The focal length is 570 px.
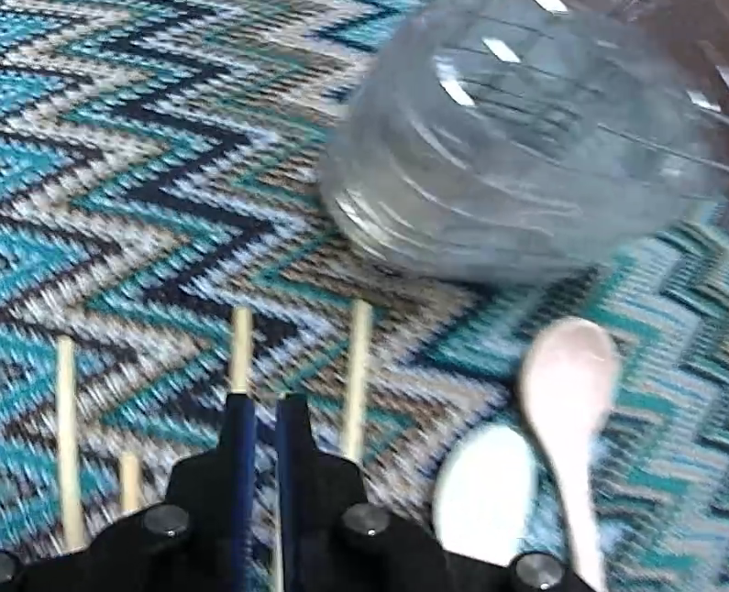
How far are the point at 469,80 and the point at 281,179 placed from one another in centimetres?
10.2

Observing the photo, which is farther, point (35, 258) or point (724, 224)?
point (724, 224)

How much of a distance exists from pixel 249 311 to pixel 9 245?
0.091 metres

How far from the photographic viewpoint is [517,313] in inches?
9.65

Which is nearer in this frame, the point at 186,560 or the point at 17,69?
the point at 186,560

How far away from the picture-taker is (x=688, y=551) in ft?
0.794

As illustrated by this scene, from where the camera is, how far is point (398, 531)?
81 mm

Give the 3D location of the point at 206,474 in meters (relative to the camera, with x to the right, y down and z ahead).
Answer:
(-0.027, 0.032, 0.093)

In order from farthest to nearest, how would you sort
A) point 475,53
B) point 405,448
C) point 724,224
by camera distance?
point 724,224 → point 405,448 → point 475,53

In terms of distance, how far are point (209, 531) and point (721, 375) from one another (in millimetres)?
328

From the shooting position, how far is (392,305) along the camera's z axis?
0.221 meters

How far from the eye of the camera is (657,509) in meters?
0.241

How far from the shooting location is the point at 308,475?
96mm

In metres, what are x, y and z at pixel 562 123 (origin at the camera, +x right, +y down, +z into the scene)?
(0.055, -0.046, 0.142)

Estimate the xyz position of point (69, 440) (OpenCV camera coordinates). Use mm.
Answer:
(-92, 48, 157)

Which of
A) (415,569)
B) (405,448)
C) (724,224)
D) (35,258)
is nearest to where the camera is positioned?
(415,569)

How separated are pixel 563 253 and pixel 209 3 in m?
0.199

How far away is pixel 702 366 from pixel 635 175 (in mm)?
190

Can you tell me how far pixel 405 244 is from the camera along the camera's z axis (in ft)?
0.668

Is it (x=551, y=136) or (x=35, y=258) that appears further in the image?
(x=35, y=258)

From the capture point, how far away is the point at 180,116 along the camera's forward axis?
21.3 cm

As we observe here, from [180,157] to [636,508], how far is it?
0.260 m

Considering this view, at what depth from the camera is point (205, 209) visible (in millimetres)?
204
